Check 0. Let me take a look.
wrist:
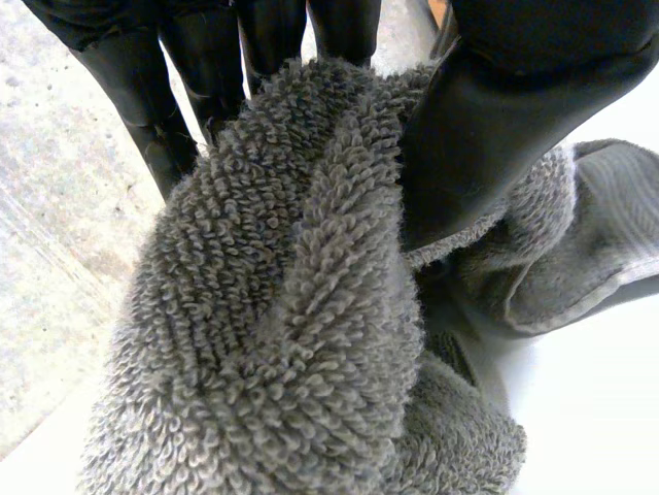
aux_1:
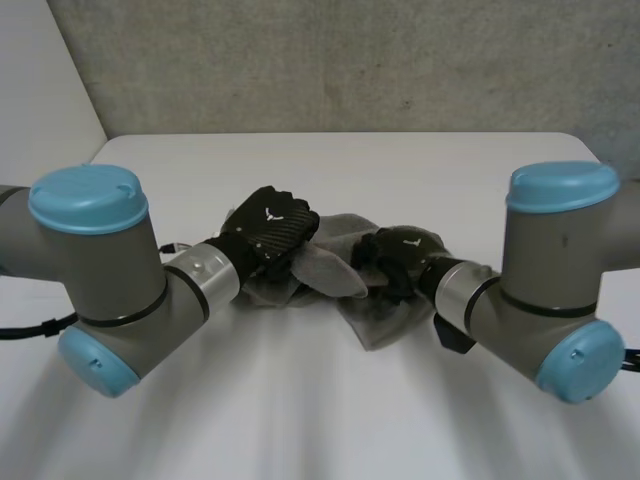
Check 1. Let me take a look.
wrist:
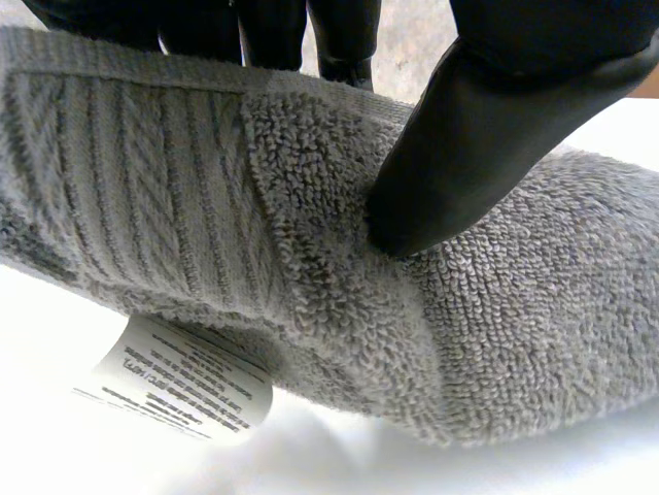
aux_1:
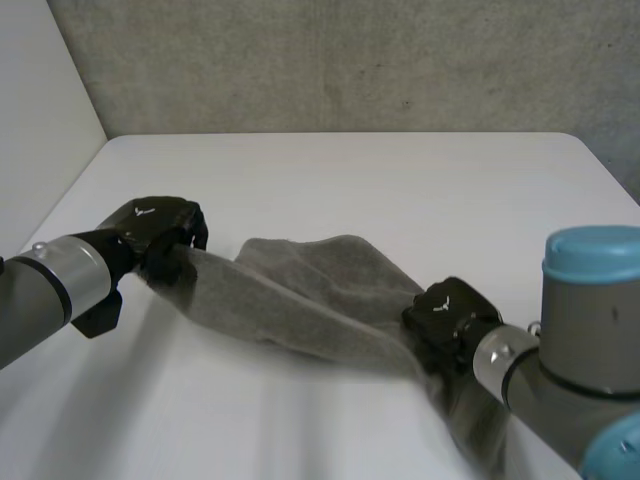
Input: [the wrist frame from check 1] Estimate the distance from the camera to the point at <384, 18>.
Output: 77.9 centimeters
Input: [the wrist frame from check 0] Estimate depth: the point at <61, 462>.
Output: 41.1 centimeters
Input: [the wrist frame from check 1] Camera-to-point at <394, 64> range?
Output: 83.0 centimeters
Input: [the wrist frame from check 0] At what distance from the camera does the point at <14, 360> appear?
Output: 50.2 centimeters
